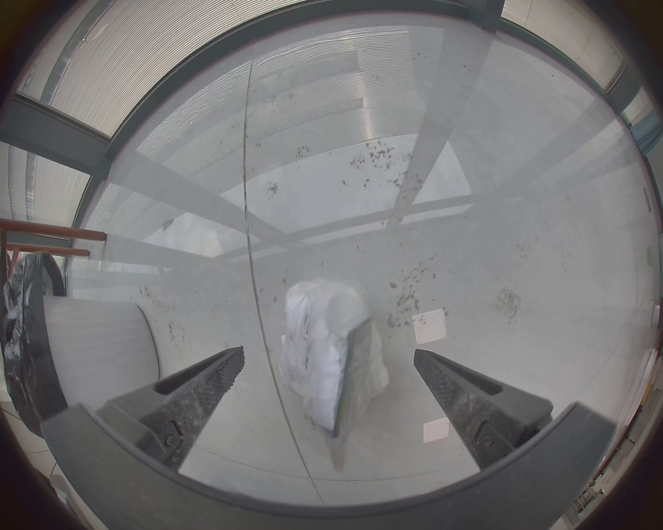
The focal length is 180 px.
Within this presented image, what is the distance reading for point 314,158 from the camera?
175mm

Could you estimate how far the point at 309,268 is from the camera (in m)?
0.17

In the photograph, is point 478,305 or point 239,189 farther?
point 239,189

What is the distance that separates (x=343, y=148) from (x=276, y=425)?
0.32 meters

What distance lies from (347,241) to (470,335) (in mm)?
145

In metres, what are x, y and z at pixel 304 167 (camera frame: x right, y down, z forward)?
(-0.030, -0.107, 0.177)

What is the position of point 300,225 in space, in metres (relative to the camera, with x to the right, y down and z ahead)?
(-0.031, -0.040, 0.172)

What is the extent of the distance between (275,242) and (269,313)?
0.236 feet

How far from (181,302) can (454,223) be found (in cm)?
33.8

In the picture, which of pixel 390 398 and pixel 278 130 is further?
pixel 278 130

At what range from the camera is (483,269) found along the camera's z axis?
13.6 centimetres

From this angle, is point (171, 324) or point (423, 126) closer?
point (423, 126)

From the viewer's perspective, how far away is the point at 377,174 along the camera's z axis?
0.530 feet

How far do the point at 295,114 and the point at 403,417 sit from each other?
0.37m

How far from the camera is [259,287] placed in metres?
0.18

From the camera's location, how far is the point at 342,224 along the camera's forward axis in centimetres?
16.4

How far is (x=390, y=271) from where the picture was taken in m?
0.15

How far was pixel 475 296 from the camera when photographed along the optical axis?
13.6 cm

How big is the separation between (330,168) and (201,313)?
9.03 inches

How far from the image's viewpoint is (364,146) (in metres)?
0.17

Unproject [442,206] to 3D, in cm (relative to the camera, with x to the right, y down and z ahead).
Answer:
(10.4, -5.6, 14.8)
